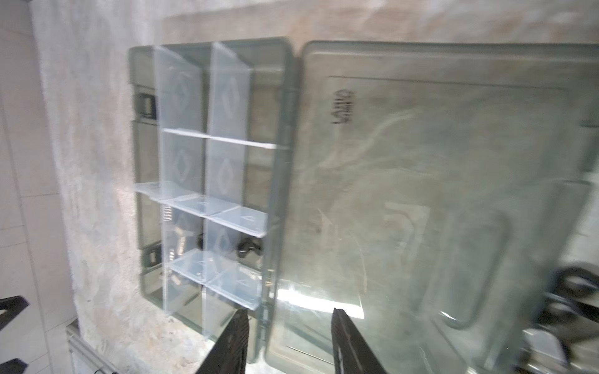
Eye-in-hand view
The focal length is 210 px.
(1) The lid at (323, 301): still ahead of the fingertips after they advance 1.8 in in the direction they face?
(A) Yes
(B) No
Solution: A
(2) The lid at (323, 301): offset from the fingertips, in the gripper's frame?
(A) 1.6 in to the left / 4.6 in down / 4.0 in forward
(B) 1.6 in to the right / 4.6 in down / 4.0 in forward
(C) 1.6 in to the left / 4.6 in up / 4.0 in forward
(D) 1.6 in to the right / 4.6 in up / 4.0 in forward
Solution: B
